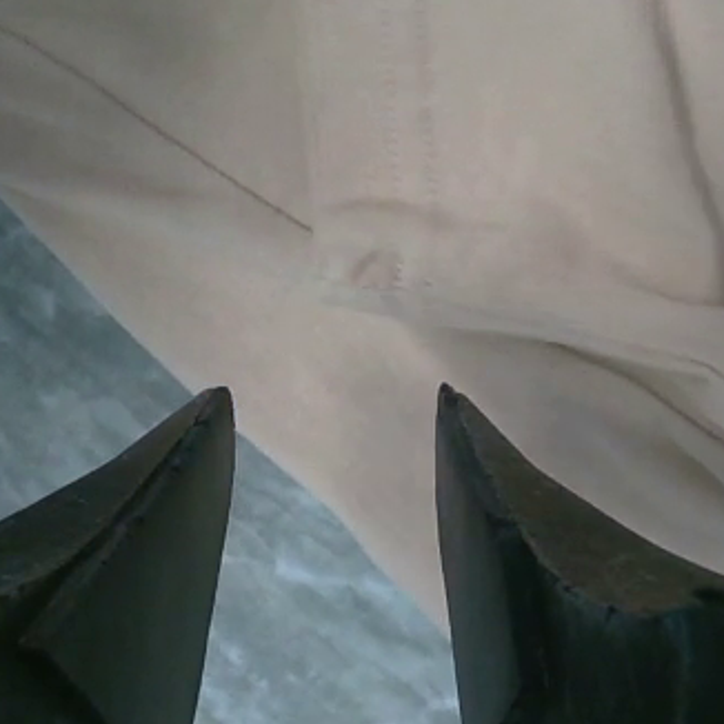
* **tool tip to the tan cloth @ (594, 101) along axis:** 52 mm.
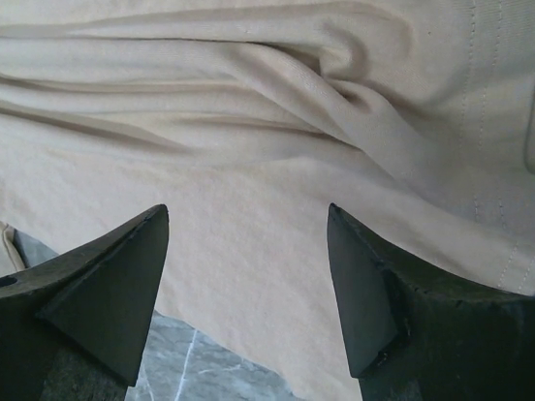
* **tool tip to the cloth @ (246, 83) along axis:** 67 mm.
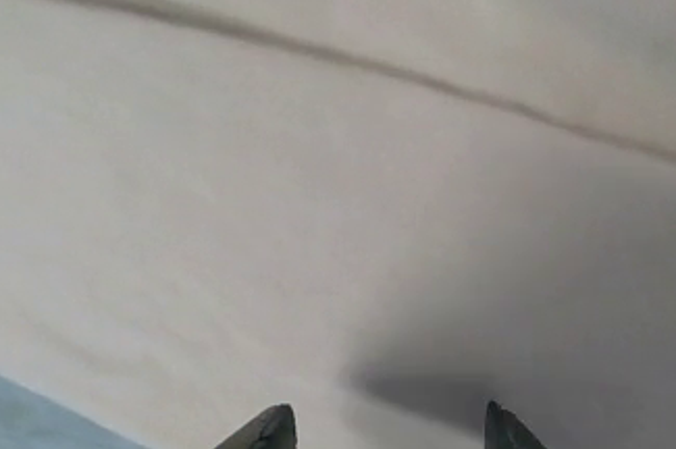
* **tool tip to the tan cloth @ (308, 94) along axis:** 35 mm.
